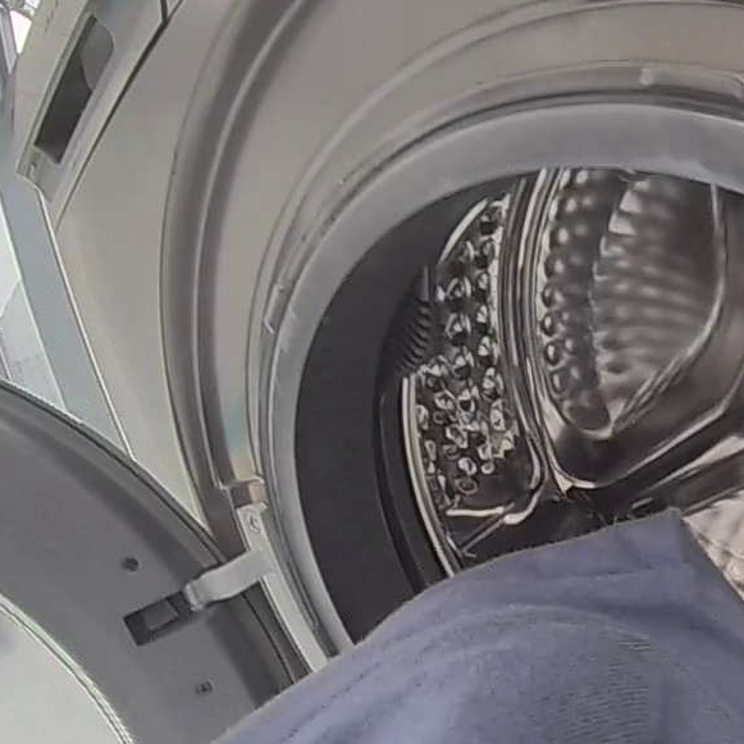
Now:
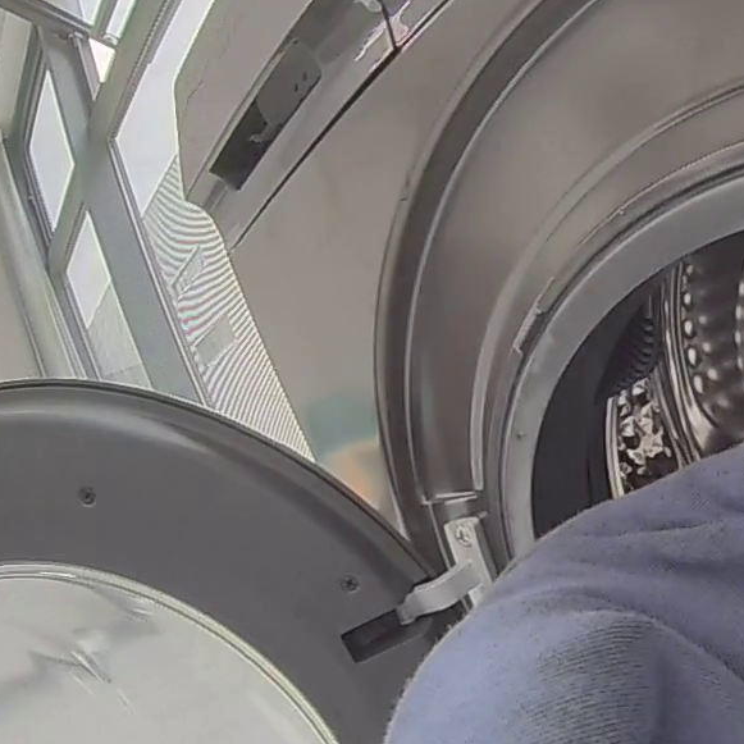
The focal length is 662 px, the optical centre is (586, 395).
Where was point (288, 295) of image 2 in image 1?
[99, 270]
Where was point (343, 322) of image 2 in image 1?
[140, 297]
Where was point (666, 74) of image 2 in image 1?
[384, 34]
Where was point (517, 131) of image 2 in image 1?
[265, 99]
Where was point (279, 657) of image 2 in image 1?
[65, 636]
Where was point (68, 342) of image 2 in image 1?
out of view
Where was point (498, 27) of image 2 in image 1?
out of view
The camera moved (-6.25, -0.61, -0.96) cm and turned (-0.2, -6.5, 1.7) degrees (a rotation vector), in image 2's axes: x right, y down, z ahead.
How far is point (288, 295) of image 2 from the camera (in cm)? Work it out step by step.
In image 1: (99, 270)
Lens distortion: too large to triangulate
Estimated depth ≈ 33.0 cm
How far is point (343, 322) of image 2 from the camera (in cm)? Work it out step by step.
In image 1: (140, 297)
Lens distortion: too large to triangulate
Estimated depth ≈ 30.7 cm
